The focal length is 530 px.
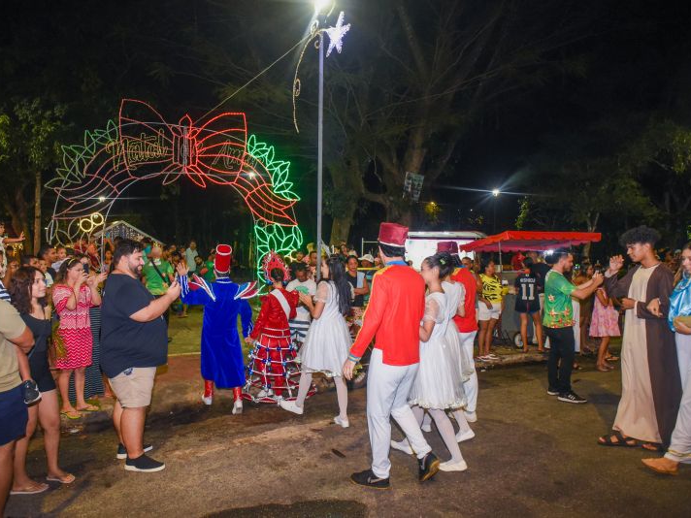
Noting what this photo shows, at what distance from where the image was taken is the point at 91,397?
6.69m

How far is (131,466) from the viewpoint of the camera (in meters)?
4.56

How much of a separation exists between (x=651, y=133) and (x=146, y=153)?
56.3 feet

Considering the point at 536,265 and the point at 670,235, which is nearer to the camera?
the point at 536,265

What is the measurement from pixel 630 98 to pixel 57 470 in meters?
24.0

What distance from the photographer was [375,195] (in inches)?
764

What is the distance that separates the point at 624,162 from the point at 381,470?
1892cm

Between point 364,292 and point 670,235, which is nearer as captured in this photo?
point 364,292

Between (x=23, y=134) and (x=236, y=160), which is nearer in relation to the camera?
(x=236, y=160)

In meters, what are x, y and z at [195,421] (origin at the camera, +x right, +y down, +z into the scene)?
(-1.79, 1.94, 6.30)

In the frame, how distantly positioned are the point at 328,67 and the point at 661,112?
41.6 feet

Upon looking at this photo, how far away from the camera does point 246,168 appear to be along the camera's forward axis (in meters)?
10.1

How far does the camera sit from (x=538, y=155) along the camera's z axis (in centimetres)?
2273

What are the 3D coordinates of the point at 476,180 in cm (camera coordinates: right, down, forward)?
(763, -458, 3141)

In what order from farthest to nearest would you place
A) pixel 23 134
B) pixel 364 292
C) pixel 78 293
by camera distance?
pixel 23 134, pixel 364 292, pixel 78 293

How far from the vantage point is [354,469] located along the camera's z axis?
4707mm

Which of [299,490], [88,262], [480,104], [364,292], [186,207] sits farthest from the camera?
[186,207]

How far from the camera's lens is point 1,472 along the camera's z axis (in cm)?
335

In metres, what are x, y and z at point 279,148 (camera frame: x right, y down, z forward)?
(-2.58, -4.26, 20.53)

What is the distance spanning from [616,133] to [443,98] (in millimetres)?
7037

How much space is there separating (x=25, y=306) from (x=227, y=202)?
90.8 feet

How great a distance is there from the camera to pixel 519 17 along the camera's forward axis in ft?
59.7

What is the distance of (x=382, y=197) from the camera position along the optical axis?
19.3 metres
